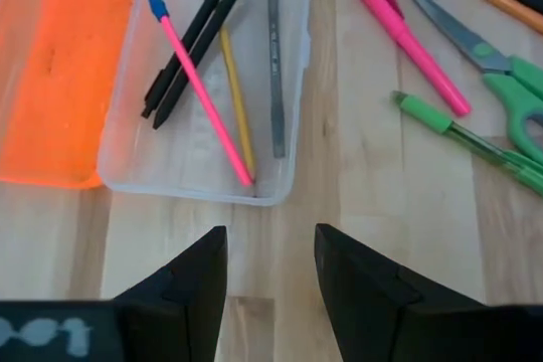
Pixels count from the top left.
Measured along the approach axis, the fingertips are short of the green pen @ column 529, row 172 by 3.9 inches.
Measured along the approach axis, the fingertips are short of the yellow pencil @ column 225, row 39 by 7.5 inches.
Measured along the approach axis, the fingertips are short of the pink marker @ column 397, row 21 by 6.7 inches.
Measured in the wrist cam image, the pink marker @ column 397, row 21's vertical distance from the end effector's aim line is 3.4 inches up.
